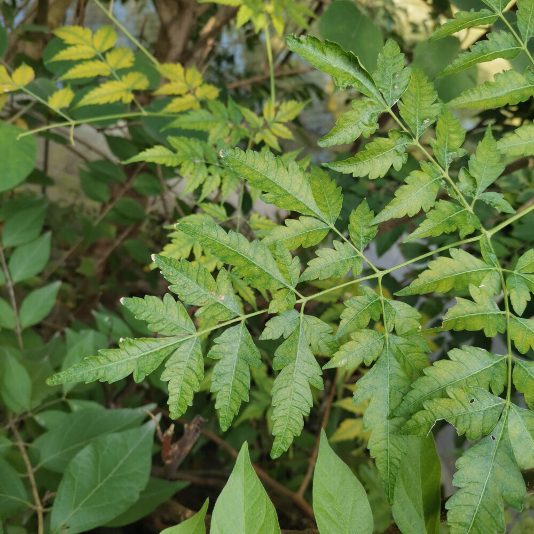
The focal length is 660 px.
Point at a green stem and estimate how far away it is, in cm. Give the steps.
Location: (270, 64)
Edge pixels: (267, 24), (273, 108)
Span in the image = √((273 − 267)² + (108 − 24)²) = 84 px
True span ≈ 5.8 cm
Depth = focal length × true span / span in the image = 660 × 5.8 / 84 = 45.6 cm
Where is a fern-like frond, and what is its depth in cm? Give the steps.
Location: (293, 387)
Edge pixels: (277, 457), (301, 317)
Span in the image = √((301 − 277)² + (457 − 317)²) = 142 px
True span ≈ 5.8 cm
Depth = focal length × true span / span in the image = 660 × 5.8 / 142 = 27.0 cm
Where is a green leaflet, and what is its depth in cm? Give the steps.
Location: (380, 413)
Edge pixels: (386, 338), (388, 501)
Span in the image = √((388 − 386)² + (501 − 338)²) = 163 px
True span ≈ 6.6 cm
Depth = focal length × true span / span in the image = 660 × 6.6 / 163 = 26.7 cm
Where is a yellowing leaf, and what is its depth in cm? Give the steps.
Location: (87, 70)
Edge pixels: (59, 78), (108, 67)
Span in the image = √((108 − 59)² + (78 − 67)²) = 50 px
True span ≈ 3.4 cm
Depth = focal length × true span / span in the image = 660 × 3.4 / 50 = 44.9 cm
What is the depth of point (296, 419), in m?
0.268
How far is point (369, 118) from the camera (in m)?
0.277
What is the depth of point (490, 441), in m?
0.261
